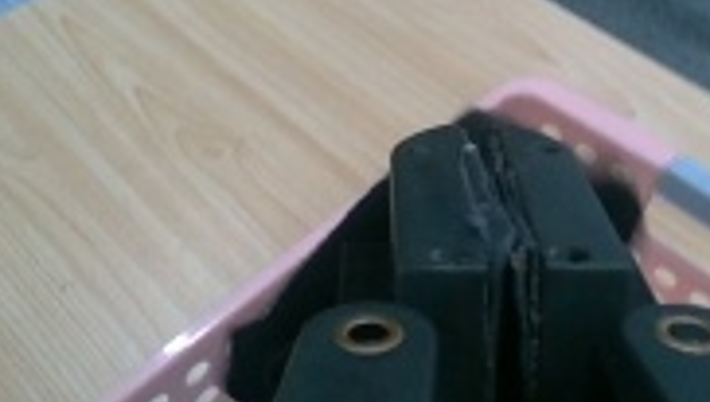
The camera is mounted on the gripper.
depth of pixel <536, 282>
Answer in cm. around 8 cm
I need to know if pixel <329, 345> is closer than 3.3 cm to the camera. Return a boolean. false
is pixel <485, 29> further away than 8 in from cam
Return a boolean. true
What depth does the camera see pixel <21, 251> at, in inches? around 15 in
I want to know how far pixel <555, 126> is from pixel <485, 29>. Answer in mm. around 156 mm
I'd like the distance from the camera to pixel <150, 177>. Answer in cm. around 40 cm
